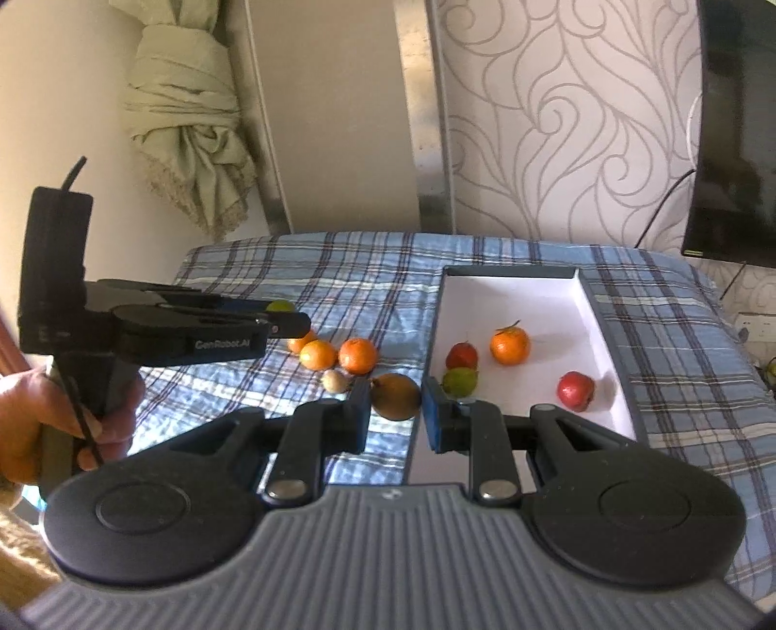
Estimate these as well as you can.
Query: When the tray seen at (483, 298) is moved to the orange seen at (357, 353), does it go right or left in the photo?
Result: left
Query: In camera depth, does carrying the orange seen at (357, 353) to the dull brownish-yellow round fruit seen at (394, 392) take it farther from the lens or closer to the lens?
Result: closer
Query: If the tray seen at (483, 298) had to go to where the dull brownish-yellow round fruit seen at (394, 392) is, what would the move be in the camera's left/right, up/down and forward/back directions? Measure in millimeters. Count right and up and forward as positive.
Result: -107, -36, -286
